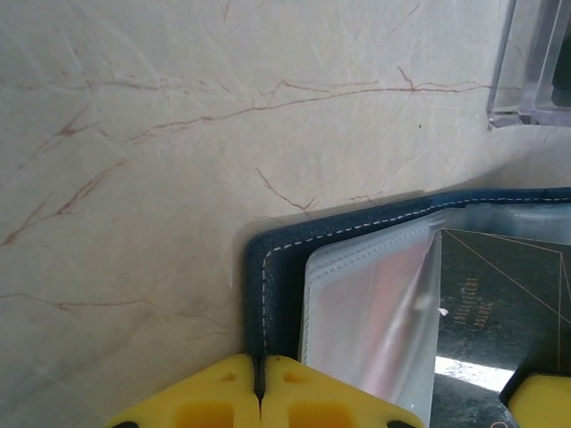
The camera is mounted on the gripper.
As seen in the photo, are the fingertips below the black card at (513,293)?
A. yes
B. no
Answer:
A
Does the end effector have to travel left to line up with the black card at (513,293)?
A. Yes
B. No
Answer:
B
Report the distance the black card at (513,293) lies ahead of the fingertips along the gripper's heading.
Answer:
22 millimeters
